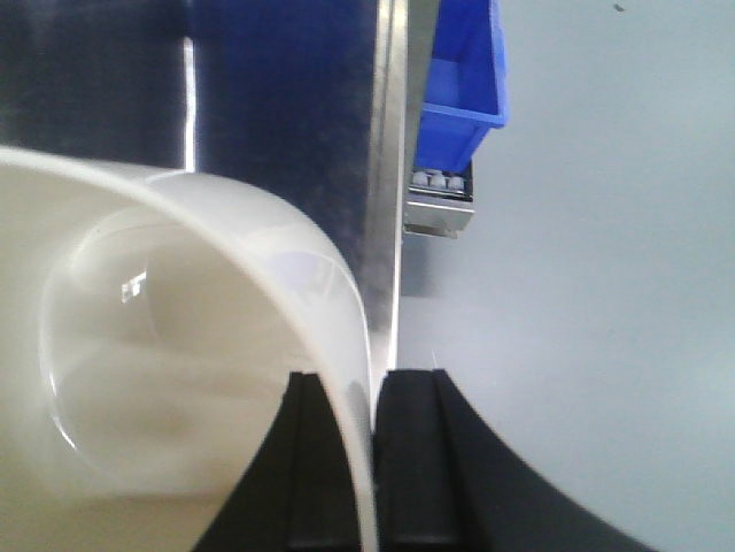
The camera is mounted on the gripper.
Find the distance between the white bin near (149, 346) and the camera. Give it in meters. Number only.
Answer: 0.174
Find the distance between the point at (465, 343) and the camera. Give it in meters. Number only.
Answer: 1.104
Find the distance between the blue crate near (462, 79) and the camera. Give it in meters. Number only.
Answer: 1.143
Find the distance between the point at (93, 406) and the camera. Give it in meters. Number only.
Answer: 0.169
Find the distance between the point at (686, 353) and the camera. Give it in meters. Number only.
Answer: 1.119
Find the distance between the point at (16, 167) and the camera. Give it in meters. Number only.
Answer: 0.126
